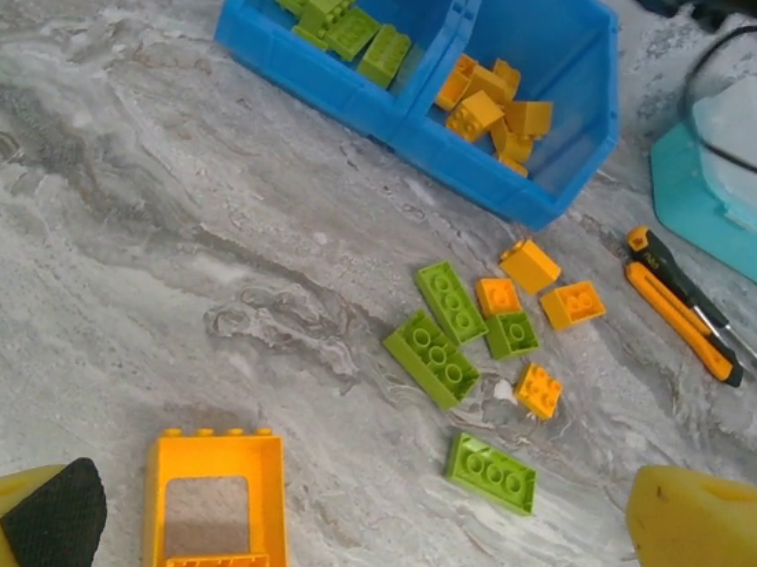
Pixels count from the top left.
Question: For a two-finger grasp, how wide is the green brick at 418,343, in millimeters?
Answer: 37 millimeters

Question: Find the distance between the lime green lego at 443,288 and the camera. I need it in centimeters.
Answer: 41.3 centimeters

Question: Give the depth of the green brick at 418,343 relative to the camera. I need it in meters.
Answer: 0.361 meters

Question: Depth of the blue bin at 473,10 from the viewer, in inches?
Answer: 16.0 inches

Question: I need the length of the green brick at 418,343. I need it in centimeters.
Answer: 6.3 centimeters

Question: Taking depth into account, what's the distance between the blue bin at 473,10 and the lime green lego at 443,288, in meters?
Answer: 0.212 meters

